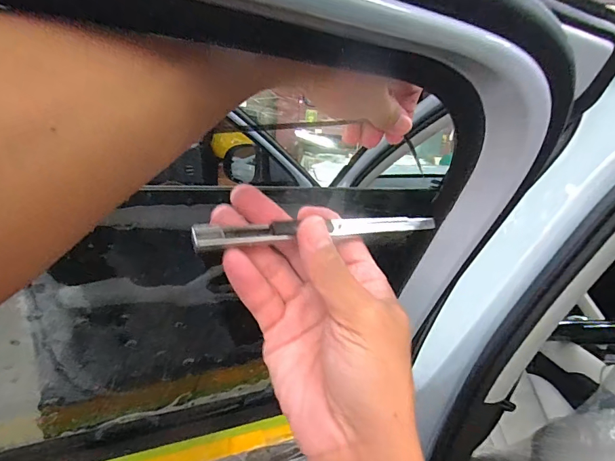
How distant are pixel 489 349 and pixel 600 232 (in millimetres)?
192

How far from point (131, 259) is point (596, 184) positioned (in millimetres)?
499

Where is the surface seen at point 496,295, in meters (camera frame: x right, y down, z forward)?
(0.251, 0.087, 0.528)

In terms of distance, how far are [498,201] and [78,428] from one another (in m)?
0.376

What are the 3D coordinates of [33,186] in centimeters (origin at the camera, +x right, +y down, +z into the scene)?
(-6.8, -1.1, 9.9)

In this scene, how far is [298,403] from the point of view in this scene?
0.187m

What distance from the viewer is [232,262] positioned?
0.189m

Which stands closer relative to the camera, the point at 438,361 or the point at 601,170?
the point at 601,170

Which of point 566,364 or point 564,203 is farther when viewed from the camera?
point 566,364

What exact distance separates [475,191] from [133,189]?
0.219 meters

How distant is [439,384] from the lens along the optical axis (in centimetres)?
57.5

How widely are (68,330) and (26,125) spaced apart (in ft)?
0.903

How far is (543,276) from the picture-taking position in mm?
478

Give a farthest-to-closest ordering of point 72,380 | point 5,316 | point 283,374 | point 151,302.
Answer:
1. point 151,302
2. point 72,380
3. point 5,316
4. point 283,374

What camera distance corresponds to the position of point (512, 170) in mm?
257

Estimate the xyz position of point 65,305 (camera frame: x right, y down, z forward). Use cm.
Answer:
(-18.8, 5.8, 30.8)

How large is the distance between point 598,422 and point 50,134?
0.661m

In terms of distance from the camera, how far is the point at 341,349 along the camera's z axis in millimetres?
174

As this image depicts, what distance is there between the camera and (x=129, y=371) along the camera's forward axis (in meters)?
0.356

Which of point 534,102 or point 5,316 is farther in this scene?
point 5,316

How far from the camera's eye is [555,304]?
0.474 metres

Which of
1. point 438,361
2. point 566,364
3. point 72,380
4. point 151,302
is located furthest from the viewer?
point 566,364

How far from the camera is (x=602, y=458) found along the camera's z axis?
49.6 cm
